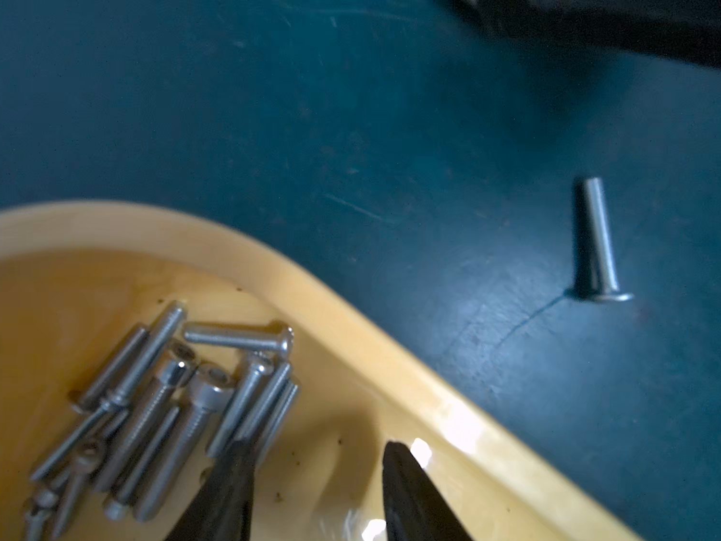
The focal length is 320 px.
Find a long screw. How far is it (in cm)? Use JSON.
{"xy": [256, 365], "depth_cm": 9.8}
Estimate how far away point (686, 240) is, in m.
0.103
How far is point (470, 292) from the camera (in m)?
0.101
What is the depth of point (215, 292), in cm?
9.9
